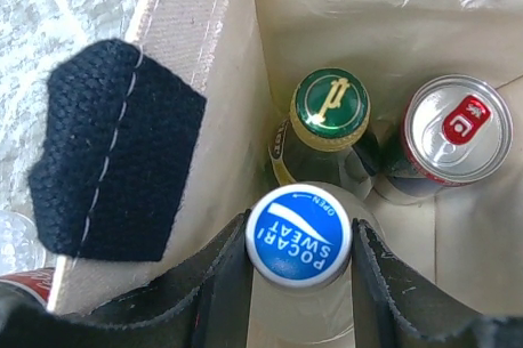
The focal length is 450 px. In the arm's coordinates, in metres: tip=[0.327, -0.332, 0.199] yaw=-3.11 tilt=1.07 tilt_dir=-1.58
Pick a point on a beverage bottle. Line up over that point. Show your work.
Beverage bottle: pixel (298, 225)
Spot straight below the gripper: (306, 227)
Gap right in the picture ≈ -0.003 m
Gap up in the picture ≈ -0.002 m
Picture right, in the arm's axes = (cos(yaw), sin(yaw)) = (cos(-3.11), sin(-3.11)) = (-1.000, -0.032)
Picture up, in the arm's axes = (-sin(yaw), cos(yaw)) = (0.032, -1.000)
Move = gap right × picture right + gap up × picture up = -0.003 × (-1.000, -0.032) + (-0.002) × (0.032, -1.000) = (0.003, 0.002) m
New position = tip + move = (0.327, -0.332) + (0.003, 0.002) = (0.330, -0.330) m
Distance to move = √(0.003² + 0.002²) = 0.004 m
Lined up already (within 0.02 m)? 0.004 < 0.02, so yes
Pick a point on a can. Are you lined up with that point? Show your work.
Can: pixel (453, 137)
Spot straight below the gripper: (306, 227)
Gap right in the picture ≈ 0.069 m
Gap up in the picture ≈ 0.045 m
Picture right, in the arm's axes = (cos(yaw), sin(yaw)) = (cos(-3.11), sin(-3.11)) = (-1.000, -0.032)
Picture up, in the arm's axes = (-sin(yaw), cos(yaw)) = (0.032, -1.000)
Move = gap right × picture right + gap up × picture up = 0.069 × (-1.000, -0.032) + 0.045 × (0.032, -1.000) = (-0.068, -0.047) m
New position = tip + move = (0.327, -0.332) + (-0.068, -0.047) = (0.259, -0.379) m
Distance to move = √((-0.068)² + (-0.047)²) = 0.083 m
Lined up (within 0.02 m)? 0.083 ≥ 0.02, so no
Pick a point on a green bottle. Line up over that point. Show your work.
Green bottle: pixel (323, 143)
Spot straight below the gripper: (306, 227)
Gap right in the picture ≈ 0.006 m
Gap up in the picture ≈ 0.029 m
Picture right, in the arm's axes = (cos(yaw), sin(yaw)) = (cos(-3.11), sin(-3.11)) = (-1.000, -0.032)
Picture up, in the arm's axes = (-sin(yaw), cos(yaw)) = (0.032, -1.000)
Move = gap right × picture right + gap up × picture up = 0.006 × (-1.000, -0.032) + 0.029 × (0.032, -1.000) = (-0.005, -0.029) m
New position = tip + move = (0.327, -0.332) + (-0.005, -0.029) = (0.322, -0.361) m
Distance to move = √((-0.005)² + (-0.029)²) = 0.029 m
Lined up already (within 0.02 m)? 0.029 ≥ 0.02, so no
